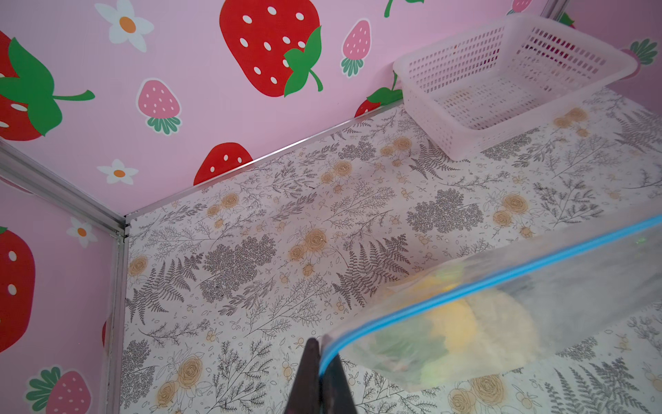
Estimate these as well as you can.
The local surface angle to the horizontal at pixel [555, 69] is 82 deg.
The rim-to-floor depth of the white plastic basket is 101 millimeters.
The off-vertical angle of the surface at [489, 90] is 89 deg.
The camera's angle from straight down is 34 deg.
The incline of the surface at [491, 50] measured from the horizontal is 78 deg.
